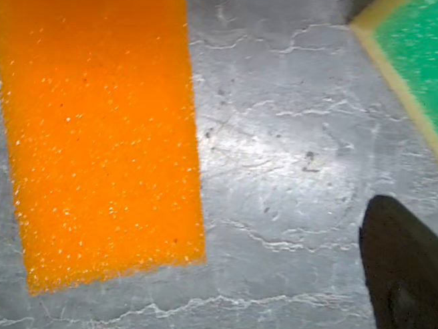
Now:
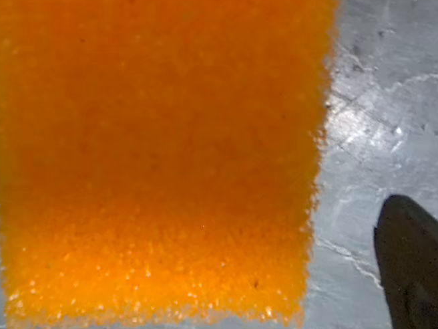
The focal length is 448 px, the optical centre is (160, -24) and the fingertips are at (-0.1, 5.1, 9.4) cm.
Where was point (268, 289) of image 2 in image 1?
[182, 243]
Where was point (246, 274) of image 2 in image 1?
[169, 236]
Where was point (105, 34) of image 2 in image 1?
[70, 104]
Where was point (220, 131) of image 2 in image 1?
[142, 148]
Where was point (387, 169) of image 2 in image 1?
[254, 164]
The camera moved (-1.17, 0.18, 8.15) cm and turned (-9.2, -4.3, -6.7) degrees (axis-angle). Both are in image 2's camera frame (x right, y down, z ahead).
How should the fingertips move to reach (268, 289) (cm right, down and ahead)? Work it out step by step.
In image 1: (182, 243)
Lens distortion: small
Without the rotation = (182, 243) rotated by (9.2, 4.3, 6.7) degrees = (188, 157)
Shift in y = 157 - 289 = -132 px
Pixels from centre = 157 - (-24) = 181 px
Depth = (focal length * move down - pixels from centre * move ahead) / shift = (448 * 0.18 - 181 * 8.15) / (-132) = (80.64 - 1475.15) / (-132) = -1394.51 / (-132) = 10.6 cm
Right of the camera ~ 2.6 cm
Down from the camera ~ 6.9 cm
Offset = (right, down, depth) - fingertips = (2.6, 6.9, 10.6) - (-0.1, 5.1, 9.4) = (2.7, 1.8, 1.2) cm
Between the fingers? no
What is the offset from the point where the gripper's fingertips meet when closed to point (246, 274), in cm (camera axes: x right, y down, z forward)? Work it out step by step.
In image 1: (169, 236)
Lens distortion: small
Without the rotation = (169, 236) rotated by (9.2, 4.3, 6.7) degrees = (177, 149)
Shift in y = 149 - 274 = -125 px
Pixels from centre = 149 - (-24) = 173 px
Depth = (focal length * move down - pixels from centre * move ahead) / shift = (448 * 0.18 - 173 * 8.15) / (-125) = (80.64 - 1409.95) / (-125) = -1329.31 / (-125) = 10.6 cm
Right of the camera ~ 2.0 cm
Down from the camera ~ 6.6 cm
Offset = (right, down, depth) - fingertips = (2.0, 6.6, 10.6) - (-0.1, 5.1, 9.4) = (2.1, 1.5, 1.2) cm
Between the fingers? no
